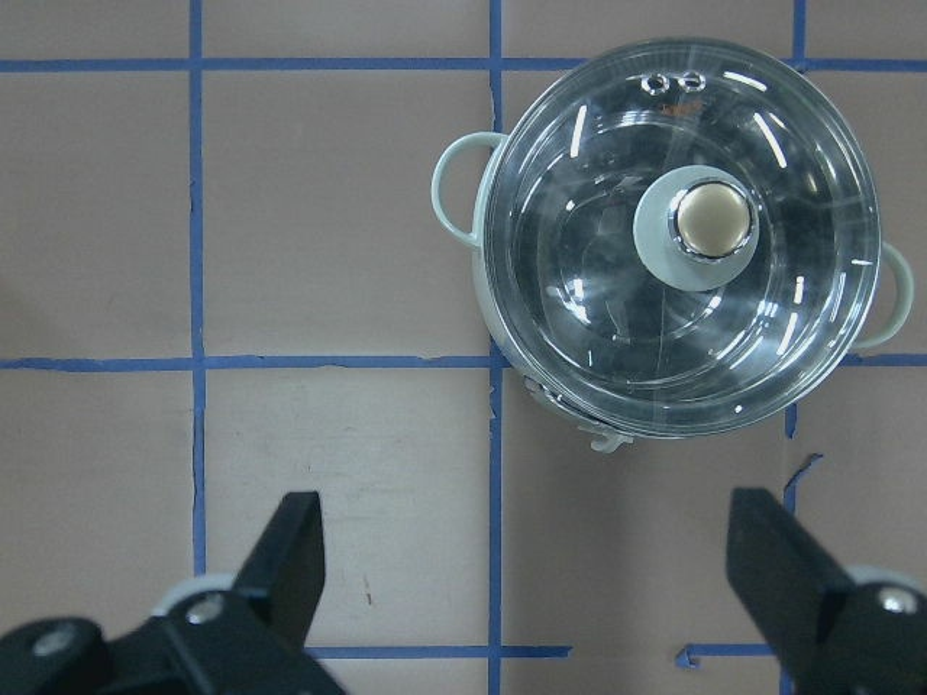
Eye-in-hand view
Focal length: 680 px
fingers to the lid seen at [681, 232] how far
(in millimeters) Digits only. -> 231
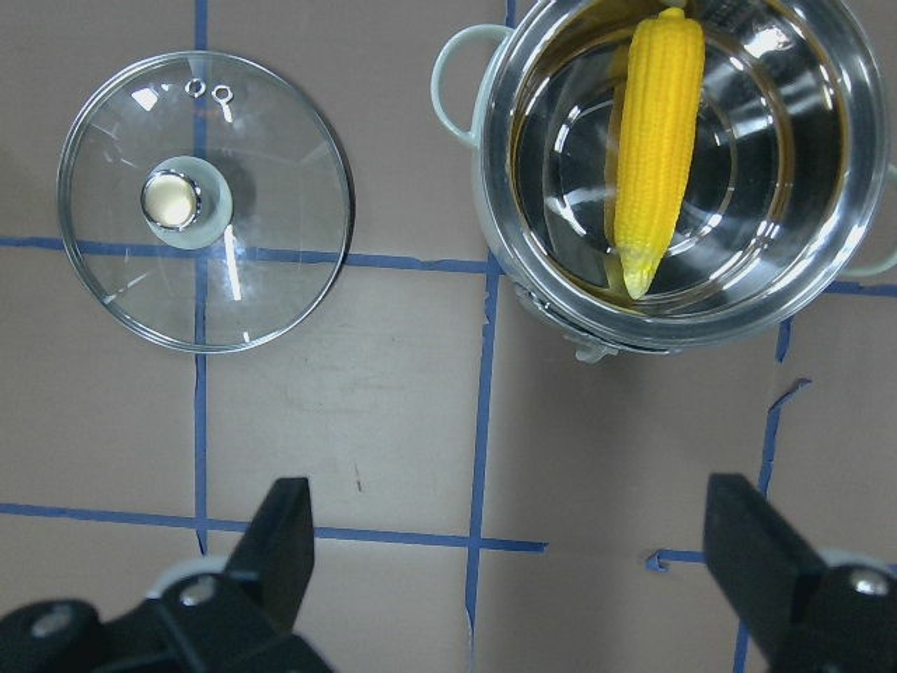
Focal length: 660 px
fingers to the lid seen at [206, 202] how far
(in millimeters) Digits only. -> 399
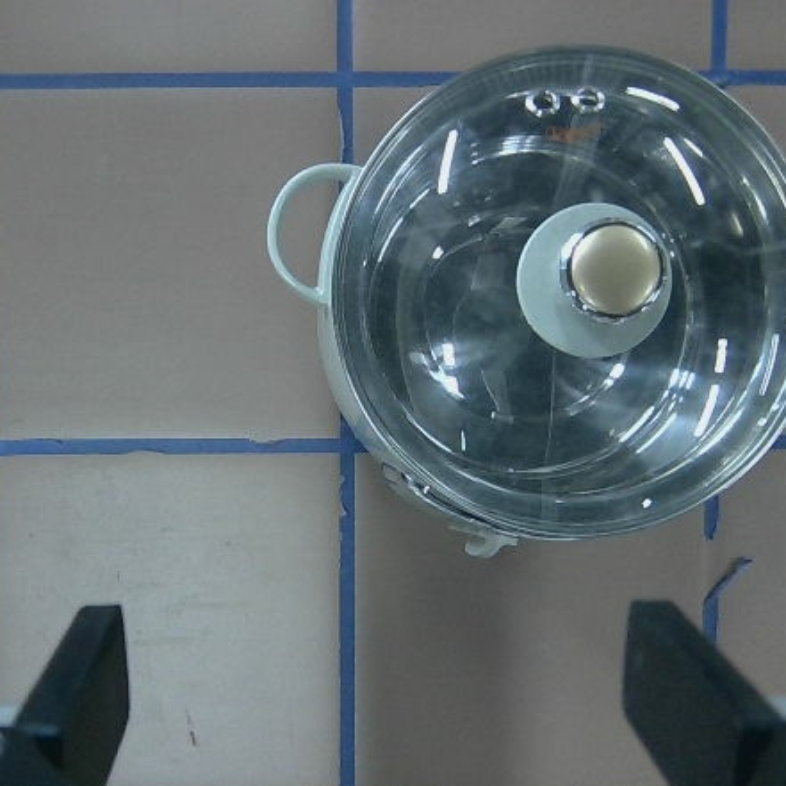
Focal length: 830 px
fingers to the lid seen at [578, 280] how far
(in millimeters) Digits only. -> 233
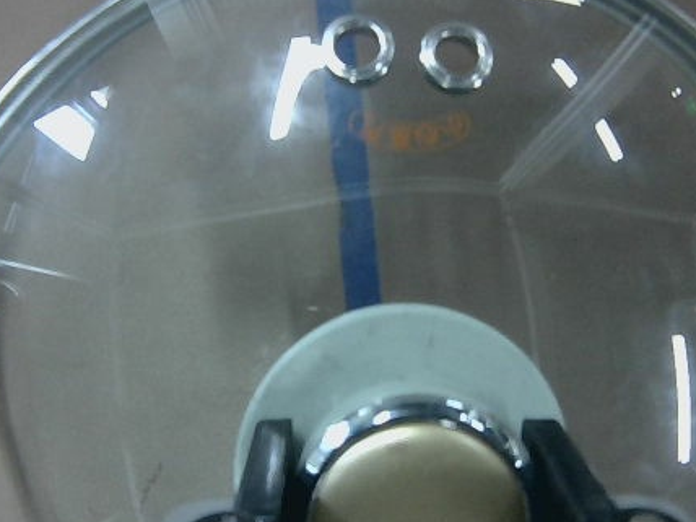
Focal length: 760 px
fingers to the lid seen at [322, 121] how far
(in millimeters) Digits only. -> 93
